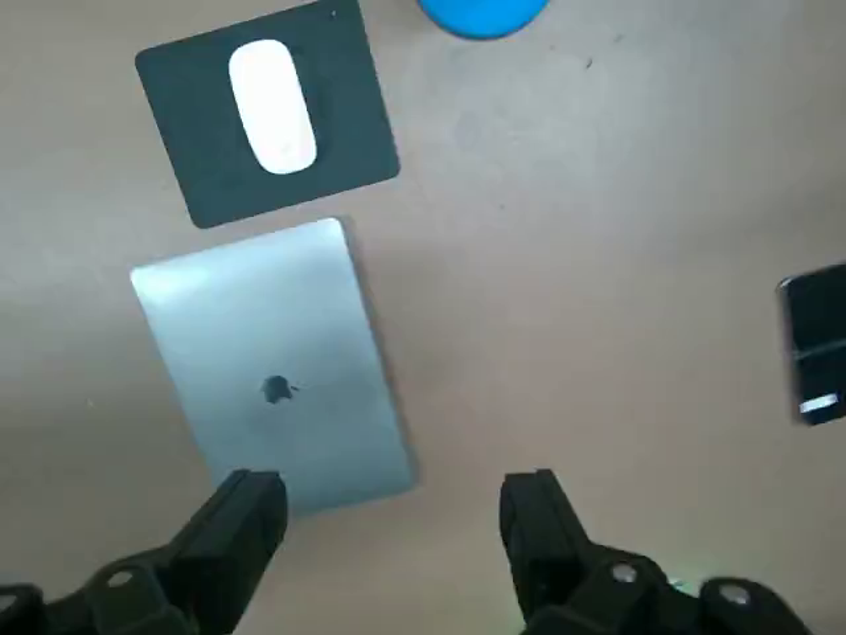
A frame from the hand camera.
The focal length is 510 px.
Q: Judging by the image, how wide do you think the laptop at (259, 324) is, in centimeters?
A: Just about 21.7 cm.
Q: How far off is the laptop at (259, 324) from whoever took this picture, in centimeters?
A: Somewhere near 51.9 cm.
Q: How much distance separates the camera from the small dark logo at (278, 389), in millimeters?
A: Its depth is about 535 mm.
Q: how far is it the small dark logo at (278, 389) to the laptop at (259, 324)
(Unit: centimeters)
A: ~7.1 cm
